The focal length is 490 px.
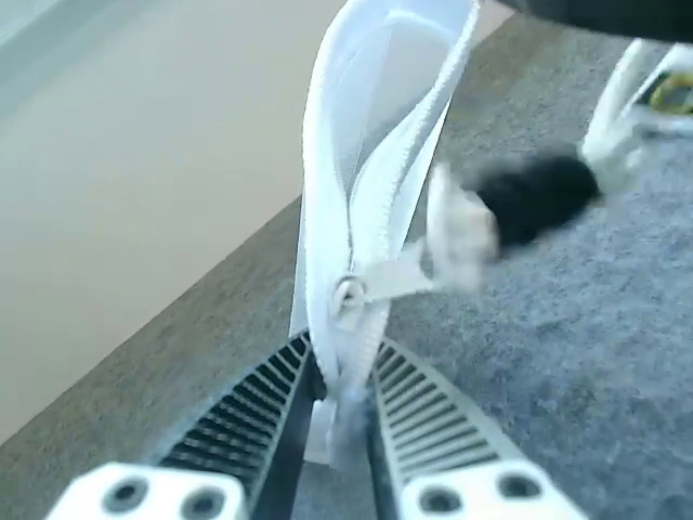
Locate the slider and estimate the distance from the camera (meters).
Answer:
(349, 294), 0.117 meters

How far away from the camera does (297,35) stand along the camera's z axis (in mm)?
437

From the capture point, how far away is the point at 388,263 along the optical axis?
0.377ft

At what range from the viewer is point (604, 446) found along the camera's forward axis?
18.8 centimetres

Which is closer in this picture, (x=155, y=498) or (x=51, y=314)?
(x=155, y=498)

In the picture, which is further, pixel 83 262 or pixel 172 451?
pixel 83 262

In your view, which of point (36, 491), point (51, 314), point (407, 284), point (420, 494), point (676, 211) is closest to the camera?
point (420, 494)

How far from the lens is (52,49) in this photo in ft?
1.225

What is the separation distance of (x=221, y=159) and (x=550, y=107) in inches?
11.18

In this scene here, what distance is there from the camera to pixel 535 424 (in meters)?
0.207

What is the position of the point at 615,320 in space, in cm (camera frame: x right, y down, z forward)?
(12.2, 2.9, 22.1)

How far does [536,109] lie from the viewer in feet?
1.192

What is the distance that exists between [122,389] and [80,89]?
0.250 meters

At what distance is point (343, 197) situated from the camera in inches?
4.95

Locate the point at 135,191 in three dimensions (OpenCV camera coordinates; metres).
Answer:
(-0.188, -0.058, 0.441)

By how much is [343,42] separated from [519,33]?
0.400m

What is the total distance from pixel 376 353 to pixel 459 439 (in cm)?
3.1

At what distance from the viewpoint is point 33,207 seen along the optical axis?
417 millimetres
